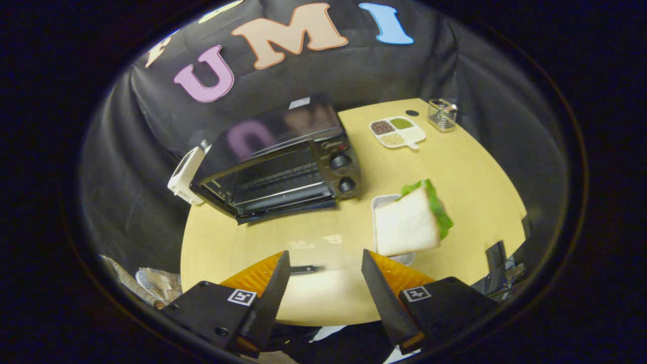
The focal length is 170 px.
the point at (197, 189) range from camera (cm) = 28
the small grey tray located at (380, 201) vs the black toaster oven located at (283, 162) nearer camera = small grey tray
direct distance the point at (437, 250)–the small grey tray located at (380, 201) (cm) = 18
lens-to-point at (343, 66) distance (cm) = 47
